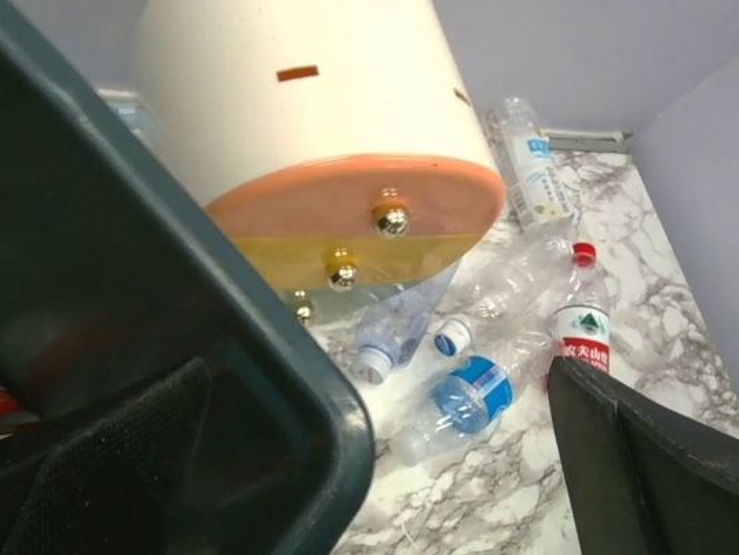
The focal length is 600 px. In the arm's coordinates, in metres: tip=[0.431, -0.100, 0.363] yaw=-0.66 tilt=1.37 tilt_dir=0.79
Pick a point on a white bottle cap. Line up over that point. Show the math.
White bottle cap: pixel (373, 364)
Spot straight below the gripper: (148, 514)
Error right in the picture ~ 0.153 m
Error up in the picture ~ 0.125 m
Picture right, in the arm's axes = (cos(yaw), sin(yaw)) = (cos(-0.66), sin(-0.66)) = (0.790, -0.613)
Picture up, in the arm's axes = (-sin(yaw), cos(yaw)) = (0.613, 0.790)
Move = error right * picture right + error up * picture up = 0.153 * (0.790, -0.613) + 0.125 * (0.613, 0.790) = (0.197, 0.005) m
Target = tip + move = (0.431, -0.100) + (0.197, 0.005) = (0.628, -0.095) m
Length of the move = sqrt(0.197**2 + 0.005**2) = 0.197 m
Lined up to begin with (within 0.02 m)? 0.197 >= 0.02, so no
